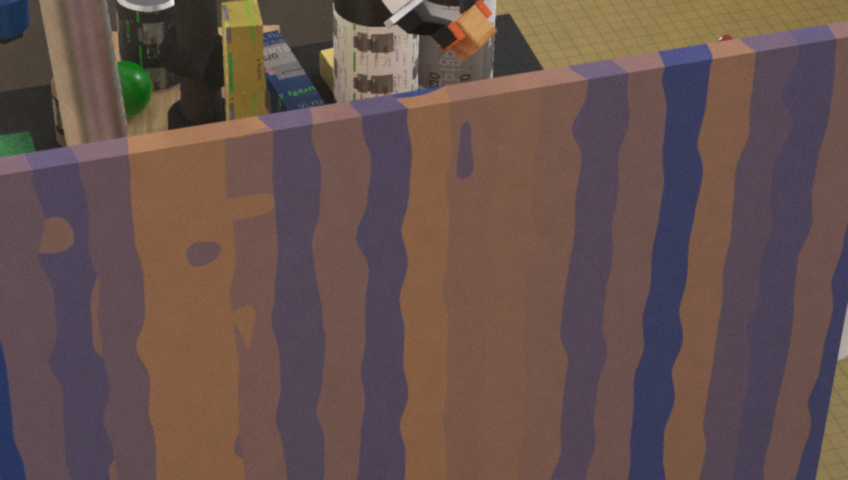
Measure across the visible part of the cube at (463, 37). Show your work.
True size ≈ 3.9 cm
Edges: (451, 48), (485, 18)
Apparent size = sqrt((485 - 451)^2 + (48 - 18)^2) = 45 px
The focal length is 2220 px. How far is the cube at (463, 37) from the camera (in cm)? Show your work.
Depth = focal length * true size / apparent size = 2220 * 3.9 / 45 = 192.4 cm
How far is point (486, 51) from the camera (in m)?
2.323
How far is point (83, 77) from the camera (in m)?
1.770
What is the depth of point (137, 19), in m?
2.346
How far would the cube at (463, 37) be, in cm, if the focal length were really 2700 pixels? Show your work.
Depth = focal length * true size / apparent size = 2700 * 3.9 / 45 = 234.0 cm
